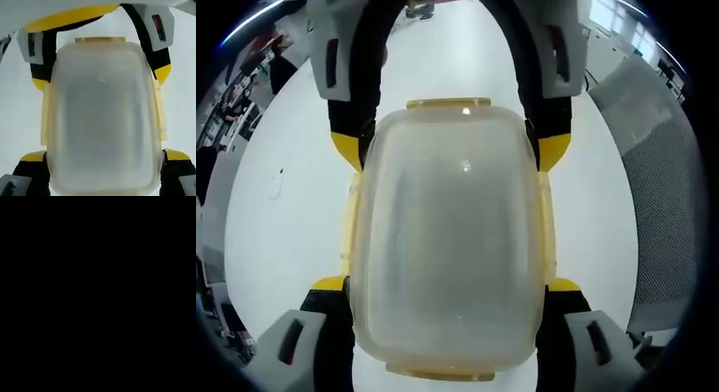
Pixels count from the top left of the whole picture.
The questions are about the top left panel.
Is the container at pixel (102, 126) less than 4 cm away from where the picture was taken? No
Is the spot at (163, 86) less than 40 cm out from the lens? Yes
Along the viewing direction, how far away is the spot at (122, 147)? 8.4 cm
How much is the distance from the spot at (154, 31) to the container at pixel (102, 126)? 8.2 cm
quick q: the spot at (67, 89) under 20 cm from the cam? Yes
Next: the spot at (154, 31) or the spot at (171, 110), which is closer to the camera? The spot at (154, 31)
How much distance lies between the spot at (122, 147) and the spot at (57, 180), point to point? 6.2 cm
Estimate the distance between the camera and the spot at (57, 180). 7.6 cm
